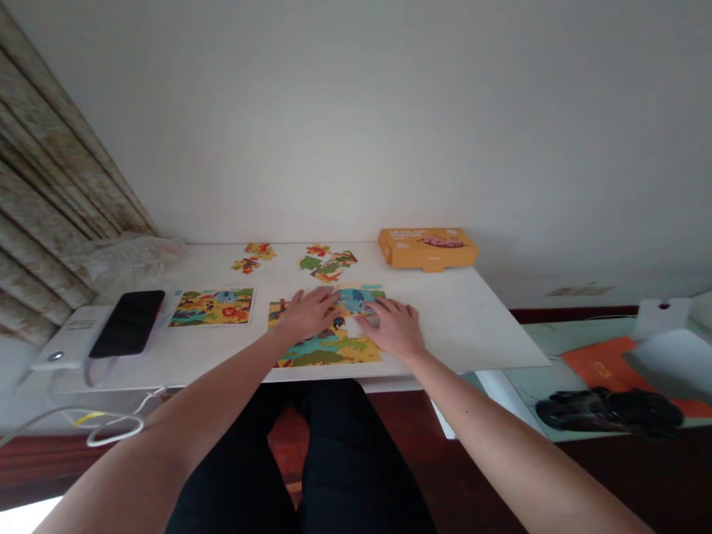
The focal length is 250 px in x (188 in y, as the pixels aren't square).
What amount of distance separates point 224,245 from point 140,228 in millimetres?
203

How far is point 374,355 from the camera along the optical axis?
0.455m

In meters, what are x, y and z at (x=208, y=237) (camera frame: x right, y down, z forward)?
(-0.423, -0.111, 0.650)

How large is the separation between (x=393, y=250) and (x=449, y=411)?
423 mm

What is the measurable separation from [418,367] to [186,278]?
0.546 metres

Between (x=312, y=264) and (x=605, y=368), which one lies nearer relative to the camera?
(x=312, y=264)

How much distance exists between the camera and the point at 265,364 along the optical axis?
1.122 feet

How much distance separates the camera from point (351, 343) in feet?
1.537

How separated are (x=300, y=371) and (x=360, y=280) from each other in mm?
290

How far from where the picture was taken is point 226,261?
1.970 feet

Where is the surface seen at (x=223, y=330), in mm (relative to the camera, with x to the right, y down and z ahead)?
(-260, 167, 453)

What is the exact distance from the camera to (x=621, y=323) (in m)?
1.025

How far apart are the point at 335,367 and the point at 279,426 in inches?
30.92

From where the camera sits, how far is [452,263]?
0.666 m

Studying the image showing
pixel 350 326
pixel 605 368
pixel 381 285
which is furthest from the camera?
pixel 605 368

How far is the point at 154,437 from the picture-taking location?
21.5 cm

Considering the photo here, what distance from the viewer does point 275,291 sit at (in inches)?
21.45

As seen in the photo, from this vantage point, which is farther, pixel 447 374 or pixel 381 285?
pixel 381 285

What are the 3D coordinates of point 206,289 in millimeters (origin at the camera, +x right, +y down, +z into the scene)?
(-344, 69, 523)

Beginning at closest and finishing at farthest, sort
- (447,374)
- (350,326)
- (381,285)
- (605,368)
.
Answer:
(447,374) → (350,326) → (381,285) → (605,368)

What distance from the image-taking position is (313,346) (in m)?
0.452

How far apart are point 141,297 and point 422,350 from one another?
0.562 m
